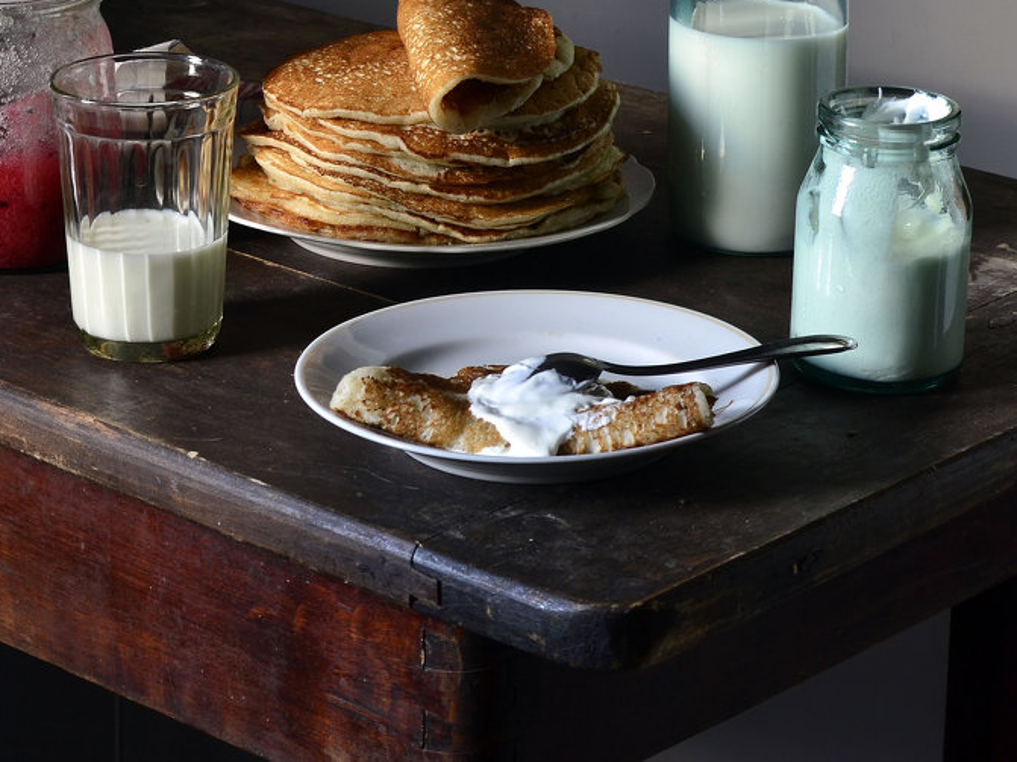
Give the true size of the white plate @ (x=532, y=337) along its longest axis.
It measures roughly 188 millimeters.
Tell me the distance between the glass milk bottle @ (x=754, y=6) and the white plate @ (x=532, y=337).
roughly 187 millimeters
